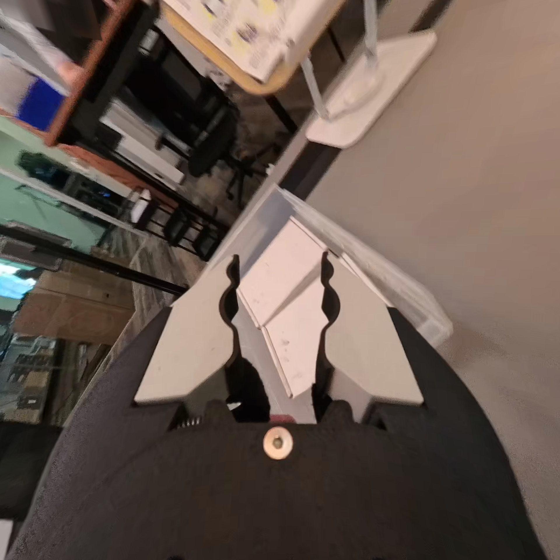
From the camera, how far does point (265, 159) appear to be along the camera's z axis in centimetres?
220.6

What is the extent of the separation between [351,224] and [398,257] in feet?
0.321

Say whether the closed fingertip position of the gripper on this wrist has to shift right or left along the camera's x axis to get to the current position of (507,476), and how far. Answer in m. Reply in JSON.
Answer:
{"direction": "right", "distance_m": 0.046}

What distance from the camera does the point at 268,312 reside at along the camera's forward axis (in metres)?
0.343

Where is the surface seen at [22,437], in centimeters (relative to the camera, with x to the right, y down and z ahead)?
(-93.5, 57.2, 85.4)

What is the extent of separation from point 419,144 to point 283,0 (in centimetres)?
28.4

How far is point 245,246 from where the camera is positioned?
1.340 feet

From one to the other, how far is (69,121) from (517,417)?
1.746m

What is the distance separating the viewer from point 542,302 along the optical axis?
0.207m

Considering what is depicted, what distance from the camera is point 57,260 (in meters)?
1.676

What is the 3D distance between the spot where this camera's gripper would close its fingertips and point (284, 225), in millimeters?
283

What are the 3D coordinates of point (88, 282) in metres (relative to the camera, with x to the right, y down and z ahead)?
(-2.346, 0.027, 2.875)

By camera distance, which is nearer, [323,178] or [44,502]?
[44,502]

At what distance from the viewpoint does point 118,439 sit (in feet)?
0.175

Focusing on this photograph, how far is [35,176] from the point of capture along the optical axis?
3565 mm

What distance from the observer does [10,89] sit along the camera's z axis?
0.975 metres

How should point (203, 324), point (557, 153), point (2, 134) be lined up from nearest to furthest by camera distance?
point (203, 324)
point (557, 153)
point (2, 134)

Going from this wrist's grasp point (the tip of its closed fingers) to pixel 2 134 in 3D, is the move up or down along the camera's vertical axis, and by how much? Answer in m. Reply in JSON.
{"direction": "up", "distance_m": 2.070}

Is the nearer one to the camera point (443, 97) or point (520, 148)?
point (520, 148)

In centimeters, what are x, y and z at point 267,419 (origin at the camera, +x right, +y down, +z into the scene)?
(-1.6, 17.3, 29.2)

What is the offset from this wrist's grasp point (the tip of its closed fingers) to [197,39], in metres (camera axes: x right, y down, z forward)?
(-0.127, -0.356, 0.211)

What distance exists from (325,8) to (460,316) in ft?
1.451

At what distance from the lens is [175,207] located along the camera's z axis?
2.168m

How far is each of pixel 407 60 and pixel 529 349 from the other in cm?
49.4

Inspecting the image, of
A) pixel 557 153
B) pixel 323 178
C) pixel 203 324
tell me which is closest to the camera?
pixel 203 324

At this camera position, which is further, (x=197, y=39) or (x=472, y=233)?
(x=197, y=39)

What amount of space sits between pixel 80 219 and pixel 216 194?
10.551 feet
